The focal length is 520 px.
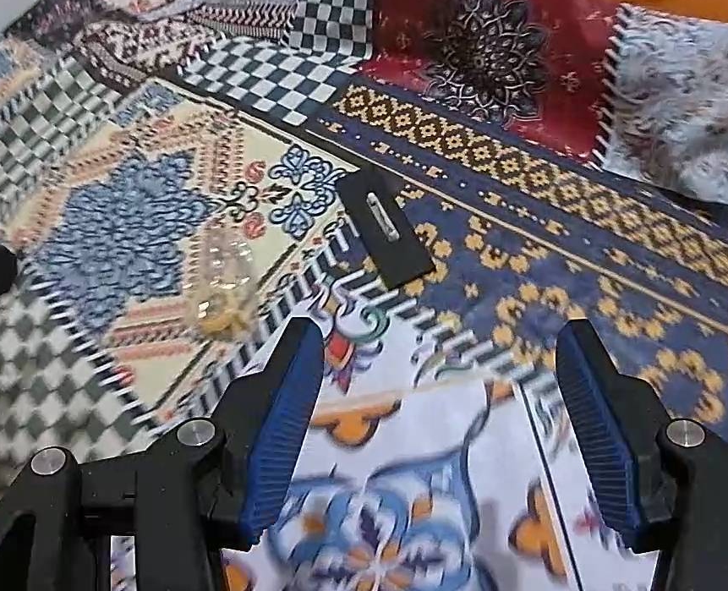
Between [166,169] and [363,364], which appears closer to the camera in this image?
[363,364]

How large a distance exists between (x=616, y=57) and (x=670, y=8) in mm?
55

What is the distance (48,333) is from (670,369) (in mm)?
324

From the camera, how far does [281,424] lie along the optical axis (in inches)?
3.63

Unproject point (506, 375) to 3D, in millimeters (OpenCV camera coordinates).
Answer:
(60, 35, 215)

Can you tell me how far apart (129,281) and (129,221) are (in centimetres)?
4.4

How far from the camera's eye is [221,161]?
1.006ft

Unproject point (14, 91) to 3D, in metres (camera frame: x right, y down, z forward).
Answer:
(-0.339, -0.170, 0.386)

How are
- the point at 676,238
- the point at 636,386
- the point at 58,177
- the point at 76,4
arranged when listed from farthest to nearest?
the point at 76,4 → the point at 58,177 → the point at 676,238 → the point at 636,386

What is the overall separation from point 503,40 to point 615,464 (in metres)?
0.343

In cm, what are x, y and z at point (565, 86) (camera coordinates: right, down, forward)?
(13.6, -14.0, 31.4)

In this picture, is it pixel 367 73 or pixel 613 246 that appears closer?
pixel 613 246

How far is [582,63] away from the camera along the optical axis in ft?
0.976

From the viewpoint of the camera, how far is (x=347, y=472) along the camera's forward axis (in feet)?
0.684

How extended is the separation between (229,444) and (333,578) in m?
0.140

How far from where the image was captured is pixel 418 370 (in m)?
0.224

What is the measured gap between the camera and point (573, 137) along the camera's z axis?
1.065ft

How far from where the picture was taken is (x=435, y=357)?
0.226 meters

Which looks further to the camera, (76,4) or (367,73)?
(76,4)

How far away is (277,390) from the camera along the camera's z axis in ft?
0.306

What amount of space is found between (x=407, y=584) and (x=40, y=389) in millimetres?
213

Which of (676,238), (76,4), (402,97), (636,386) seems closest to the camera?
(636,386)

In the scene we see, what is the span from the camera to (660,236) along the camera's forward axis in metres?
0.231
